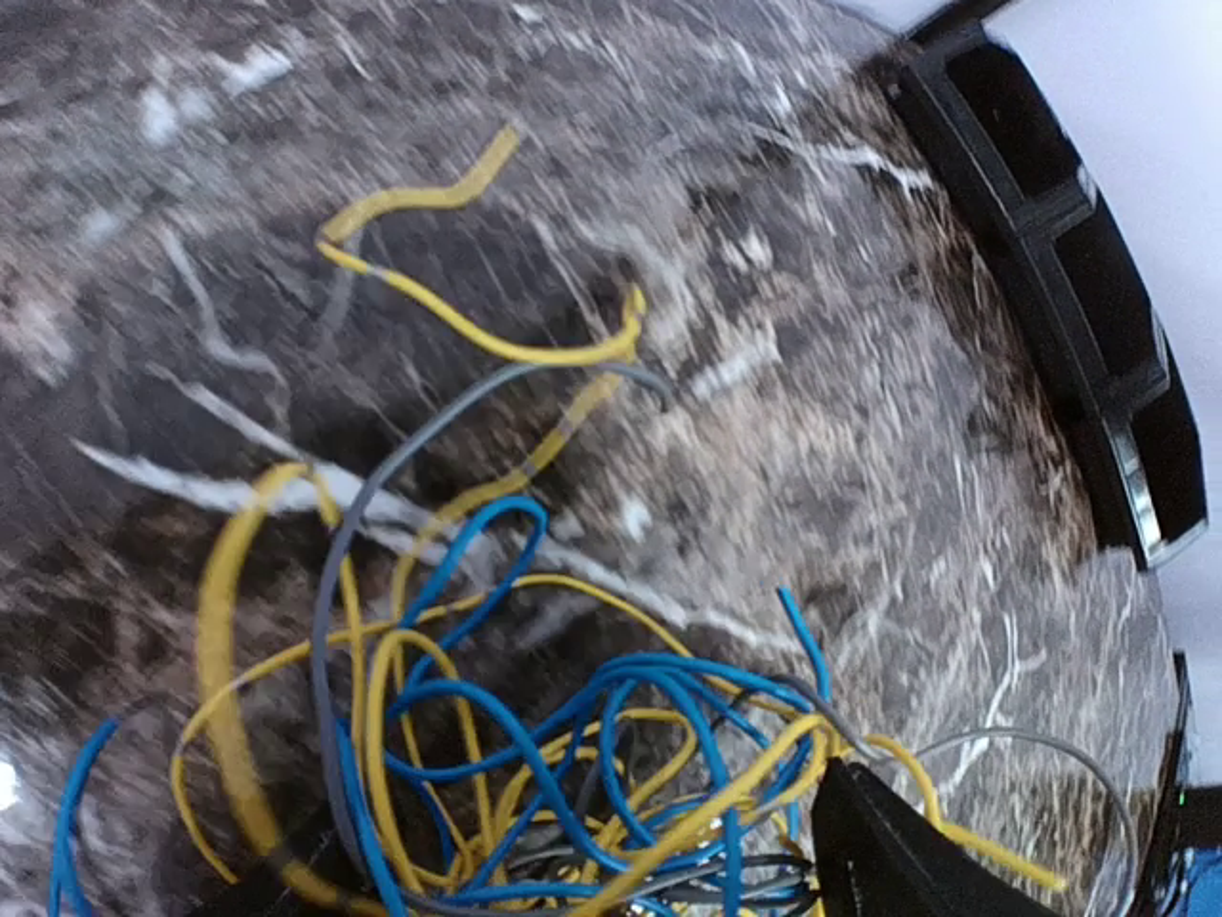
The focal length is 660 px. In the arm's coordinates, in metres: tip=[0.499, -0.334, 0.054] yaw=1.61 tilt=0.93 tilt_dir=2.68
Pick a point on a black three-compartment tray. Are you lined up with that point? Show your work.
Black three-compartment tray: at (978, 115)
Going straight down, the gripper lands at: (532, 789)
Gap right in the image ≈ 0.265 m
Gap up in the image ≈ 0.328 m
Image right, in the arm's axes = (cos(yaw), sin(yaw)) = (cos(1.61), sin(1.61)) = (-0.039, 0.999)
Image up, in the arm's axes = (-sin(yaw), cos(yaw)) = (-0.999, -0.039)
Move = gap right · image right + gap up · image up = 0.265 · (-0.039, 0.999) + 0.328 · (-0.999, -0.039) = (-0.338, 0.252) m
New position = tip + move = (0.499, -0.334) + (-0.338, 0.252) = (0.161, -0.082) m
Distance to move = √((-0.338)² + 0.252²) = 0.422 m
Lined up (within 0.02 m)? 0.422 ≥ 0.02, so no
